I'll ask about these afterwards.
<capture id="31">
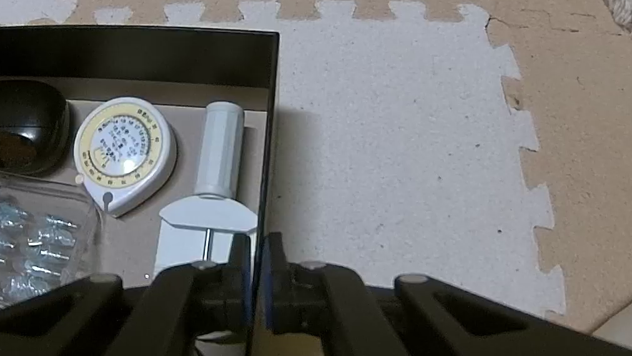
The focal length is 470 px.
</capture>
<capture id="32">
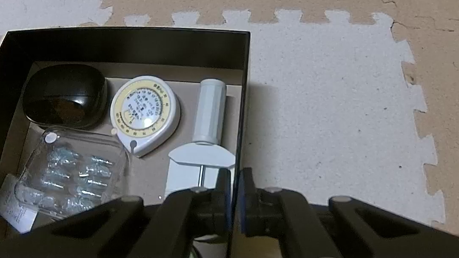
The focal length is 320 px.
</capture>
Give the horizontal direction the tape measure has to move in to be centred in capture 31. Right.
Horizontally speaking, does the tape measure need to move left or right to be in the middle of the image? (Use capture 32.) Right.
